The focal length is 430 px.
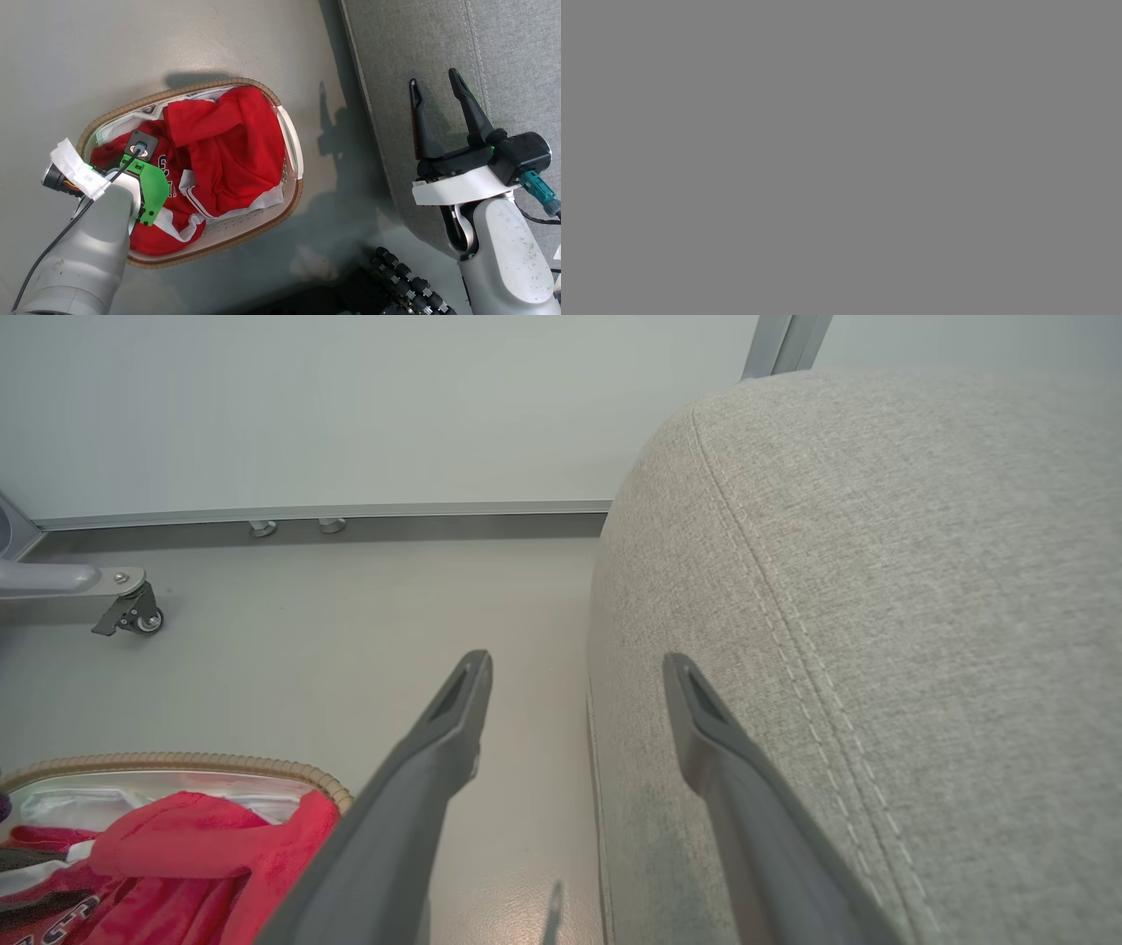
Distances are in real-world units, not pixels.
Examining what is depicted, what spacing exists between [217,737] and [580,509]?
51.5 cm

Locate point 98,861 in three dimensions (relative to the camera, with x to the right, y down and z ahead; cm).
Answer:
(-27.4, 13.9, 23.8)

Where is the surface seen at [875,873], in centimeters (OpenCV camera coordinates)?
(7.3, 5.7, 9.6)

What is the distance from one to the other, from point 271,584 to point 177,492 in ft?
0.52

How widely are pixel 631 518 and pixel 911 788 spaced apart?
0.18 meters

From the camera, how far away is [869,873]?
3.80 inches

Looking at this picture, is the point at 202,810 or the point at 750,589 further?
the point at 202,810

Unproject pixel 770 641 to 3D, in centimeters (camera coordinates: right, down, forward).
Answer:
(6.8, 0.4, 13.9)

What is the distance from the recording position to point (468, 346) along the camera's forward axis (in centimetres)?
44.2

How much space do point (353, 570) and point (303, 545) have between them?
107mm

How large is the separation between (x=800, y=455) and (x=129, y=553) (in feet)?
2.89

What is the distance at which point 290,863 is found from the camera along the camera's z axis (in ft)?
0.79

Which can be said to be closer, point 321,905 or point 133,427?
point 321,905

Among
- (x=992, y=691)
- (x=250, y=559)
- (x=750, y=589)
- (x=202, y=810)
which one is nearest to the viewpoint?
(x=992, y=691)

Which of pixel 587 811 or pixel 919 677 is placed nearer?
pixel 919 677

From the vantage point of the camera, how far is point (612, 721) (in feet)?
0.75

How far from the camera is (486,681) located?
0.10 meters

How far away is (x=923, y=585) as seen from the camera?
0.409ft

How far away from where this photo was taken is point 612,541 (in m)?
0.27

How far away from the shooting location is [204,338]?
1.360 ft

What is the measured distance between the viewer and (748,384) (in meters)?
0.24

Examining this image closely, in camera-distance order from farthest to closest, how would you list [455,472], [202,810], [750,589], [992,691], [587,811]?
[455,472] → [587,811] → [202,810] → [750,589] → [992,691]

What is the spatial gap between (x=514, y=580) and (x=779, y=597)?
0.48 meters
